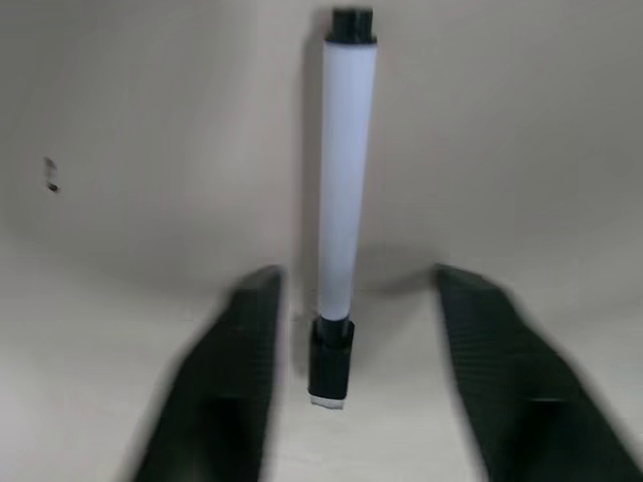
**How far is the white marker seen at column 347, row 172 from me, looking through this camera (cm)?**
8.2 cm

**does the camera sit more than 20 cm from point column 256, row 241
Reply YES or NO.**
NO

**Is the camera more than 20 cm away from point column 409, row 269? Reply YES or NO.**
NO

**Please tell me the depth of point column 488, row 56 as seen from the camera. Measure in cm.**
7.2 cm

**What's the depth to point column 190, row 216 (cm)?**
10.0 cm

**At what distance from the camera does point column 468, row 249 appear (cm)?**
9.7 cm

